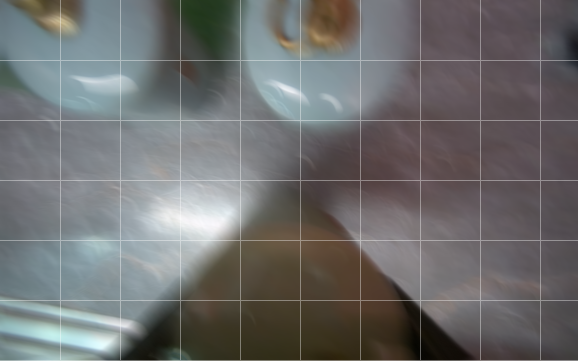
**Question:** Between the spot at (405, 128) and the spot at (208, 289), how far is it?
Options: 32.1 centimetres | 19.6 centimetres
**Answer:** 19.6 centimetres

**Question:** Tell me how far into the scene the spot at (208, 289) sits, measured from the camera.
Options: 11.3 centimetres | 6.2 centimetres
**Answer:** 6.2 centimetres

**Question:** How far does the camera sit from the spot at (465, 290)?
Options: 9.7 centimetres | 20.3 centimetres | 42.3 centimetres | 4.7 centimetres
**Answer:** 20.3 centimetres

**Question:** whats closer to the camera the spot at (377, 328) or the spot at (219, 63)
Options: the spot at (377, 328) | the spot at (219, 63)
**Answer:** the spot at (377, 328)

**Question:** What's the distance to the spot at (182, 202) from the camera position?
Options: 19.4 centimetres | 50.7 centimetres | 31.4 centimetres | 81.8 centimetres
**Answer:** 19.4 centimetres

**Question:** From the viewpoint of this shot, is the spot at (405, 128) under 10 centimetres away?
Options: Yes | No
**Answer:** No

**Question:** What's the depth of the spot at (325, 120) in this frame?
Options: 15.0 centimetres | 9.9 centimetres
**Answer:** 9.9 centimetres

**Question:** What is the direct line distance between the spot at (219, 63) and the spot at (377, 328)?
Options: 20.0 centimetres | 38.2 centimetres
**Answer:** 20.0 centimetres

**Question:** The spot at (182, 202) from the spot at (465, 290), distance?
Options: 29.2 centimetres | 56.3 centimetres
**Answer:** 29.2 centimetres

